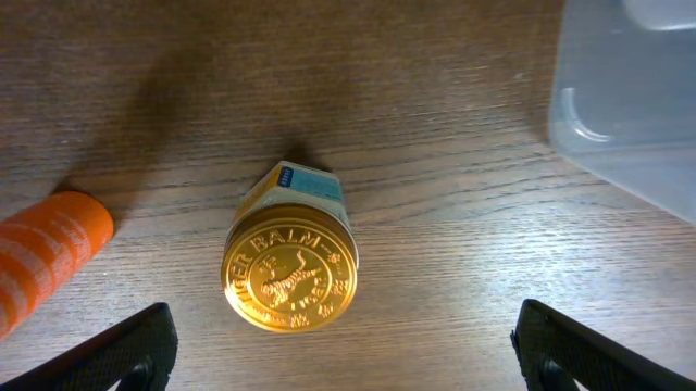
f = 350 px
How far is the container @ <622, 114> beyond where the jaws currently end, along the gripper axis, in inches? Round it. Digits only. 3
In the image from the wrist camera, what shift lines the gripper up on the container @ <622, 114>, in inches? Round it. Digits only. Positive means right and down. +4, -2
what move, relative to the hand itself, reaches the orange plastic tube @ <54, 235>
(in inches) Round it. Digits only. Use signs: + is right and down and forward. -4, +0, +1
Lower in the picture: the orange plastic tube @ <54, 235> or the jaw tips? the jaw tips
